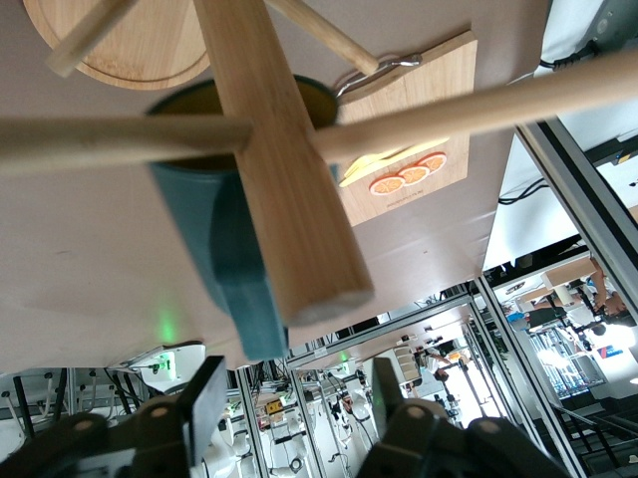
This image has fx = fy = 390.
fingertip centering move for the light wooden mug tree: 0.4 in to the right, then 2.5 in up
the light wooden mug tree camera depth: 3.4 in
